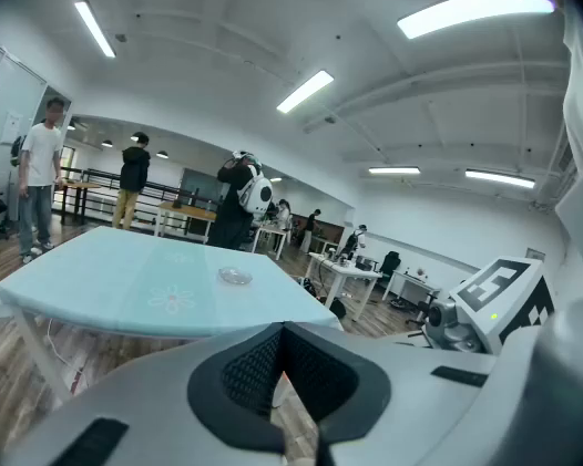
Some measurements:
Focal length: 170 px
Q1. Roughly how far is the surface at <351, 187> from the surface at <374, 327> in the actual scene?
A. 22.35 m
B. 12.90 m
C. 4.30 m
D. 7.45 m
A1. C

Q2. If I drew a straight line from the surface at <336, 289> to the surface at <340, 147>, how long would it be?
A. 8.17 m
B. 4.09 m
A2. B

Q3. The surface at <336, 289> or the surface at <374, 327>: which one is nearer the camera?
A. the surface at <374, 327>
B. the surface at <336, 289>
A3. B

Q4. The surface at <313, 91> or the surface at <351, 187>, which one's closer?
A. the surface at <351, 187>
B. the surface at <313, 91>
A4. B

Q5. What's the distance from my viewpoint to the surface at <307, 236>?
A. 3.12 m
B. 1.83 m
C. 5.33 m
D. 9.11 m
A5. C

